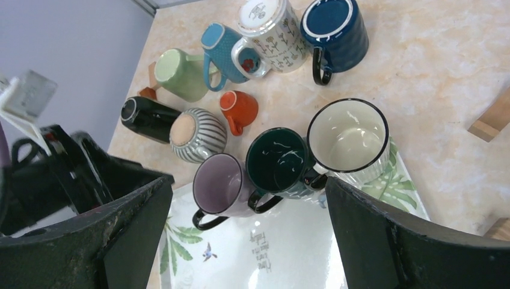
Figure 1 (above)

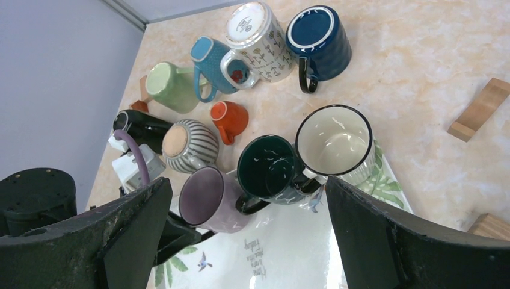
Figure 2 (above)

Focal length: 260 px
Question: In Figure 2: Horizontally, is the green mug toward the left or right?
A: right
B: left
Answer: B

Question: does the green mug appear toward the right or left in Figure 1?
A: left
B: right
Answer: A

